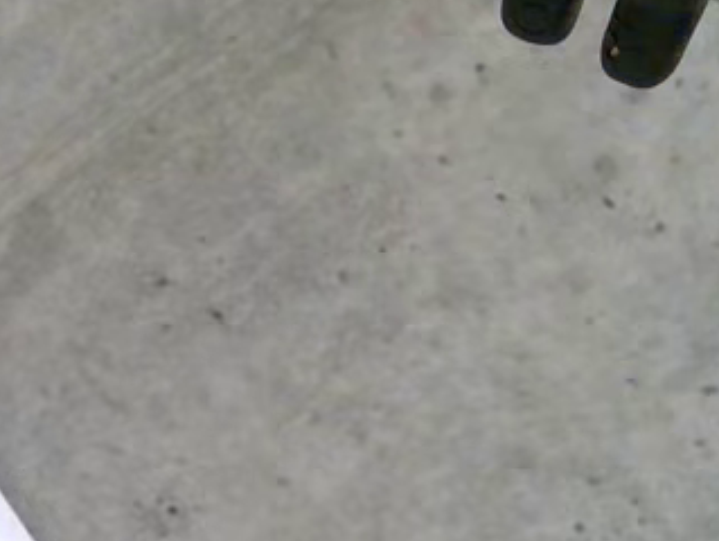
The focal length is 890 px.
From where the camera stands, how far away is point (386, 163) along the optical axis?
53.3 cm

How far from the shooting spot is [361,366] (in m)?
0.523

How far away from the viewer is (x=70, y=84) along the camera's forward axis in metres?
0.534

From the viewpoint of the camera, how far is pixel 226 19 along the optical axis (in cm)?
53.9

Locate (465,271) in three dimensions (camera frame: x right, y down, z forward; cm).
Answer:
(6.0, 0.1, 52.8)

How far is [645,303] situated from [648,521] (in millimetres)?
124

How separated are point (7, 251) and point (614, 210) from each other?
1.188 feet

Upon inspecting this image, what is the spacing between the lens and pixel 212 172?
1.743 feet

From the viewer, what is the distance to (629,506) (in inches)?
20.41

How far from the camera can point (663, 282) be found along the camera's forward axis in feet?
1.736

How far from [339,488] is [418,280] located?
0.129 meters

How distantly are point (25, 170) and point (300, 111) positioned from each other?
0.566ft

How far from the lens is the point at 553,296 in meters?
0.527

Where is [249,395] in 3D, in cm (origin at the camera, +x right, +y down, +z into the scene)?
(-6.6, 7.4, 52.1)

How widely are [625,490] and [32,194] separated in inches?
15.35

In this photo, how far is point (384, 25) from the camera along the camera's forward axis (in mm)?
539

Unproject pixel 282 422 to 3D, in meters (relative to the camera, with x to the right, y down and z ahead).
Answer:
(-0.046, 0.089, 0.520)

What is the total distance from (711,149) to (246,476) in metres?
0.330
